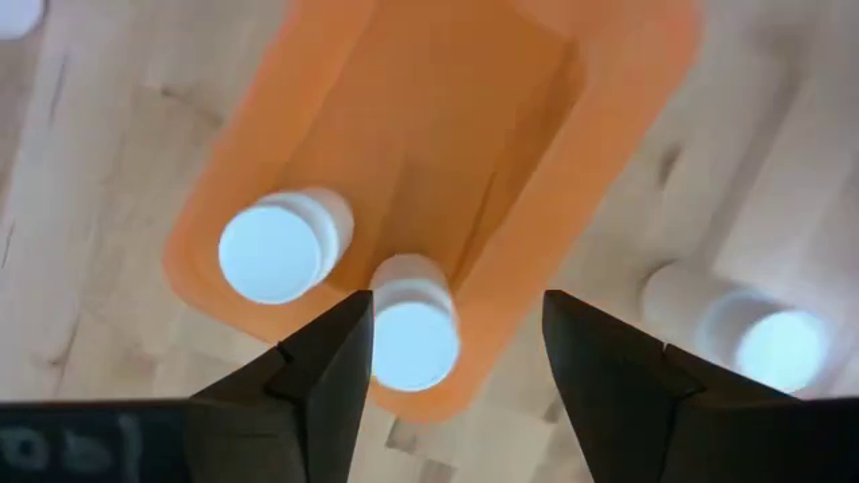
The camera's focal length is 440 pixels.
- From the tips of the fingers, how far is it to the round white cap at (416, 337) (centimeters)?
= 7.1
